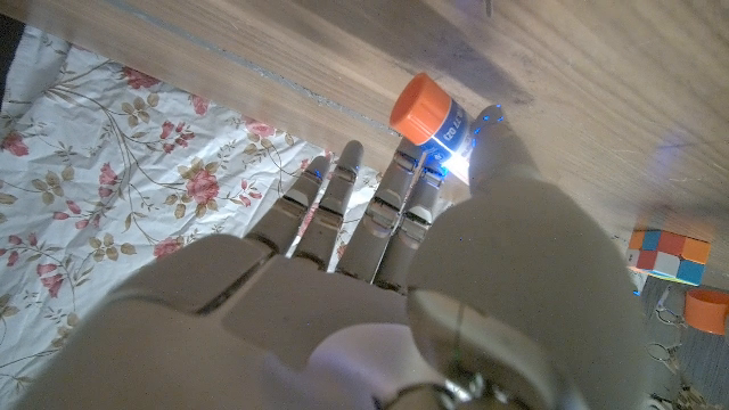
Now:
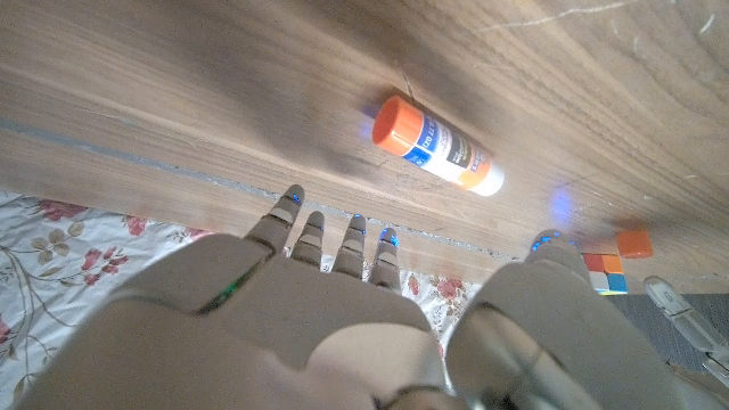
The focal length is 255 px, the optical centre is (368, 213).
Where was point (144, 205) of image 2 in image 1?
[204, 87]
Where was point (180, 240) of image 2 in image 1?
[237, 127]
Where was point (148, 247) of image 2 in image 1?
[211, 128]
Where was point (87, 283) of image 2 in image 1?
[165, 150]
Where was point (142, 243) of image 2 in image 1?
[206, 123]
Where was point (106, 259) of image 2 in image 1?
[178, 132]
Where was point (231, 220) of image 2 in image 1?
[281, 116]
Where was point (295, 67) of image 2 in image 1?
out of view
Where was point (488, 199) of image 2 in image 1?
[556, 145]
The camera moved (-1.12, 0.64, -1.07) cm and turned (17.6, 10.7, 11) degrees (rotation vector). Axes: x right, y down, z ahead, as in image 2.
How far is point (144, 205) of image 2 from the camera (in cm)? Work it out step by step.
Same point in image 1: (204, 87)
Lens distortion: small, but non-square pixels can throw off triangulation
Depth by eye ≈ 36.2 cm
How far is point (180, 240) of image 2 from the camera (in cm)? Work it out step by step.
Same point in image 1: (237, 127)
Lens distortion: small
Corrected for the turn = (237, 127) rotated by (-17.6, -10.7, -11) degrees = (169, 236)
Parallax in x = 169 − 180 = -11 px
Pixels from centre = 169 − 368 = -199 px
Depth = (focal length × move right − pixels from centre × move ahead) ÷ parallax = (255 × (-1.12) − (-199) × (-1.07)) ÷ (-11) = (-285.6 − 212.93) ÷ (-11) = -498.53 ÷ (-11) = 45.3 cm
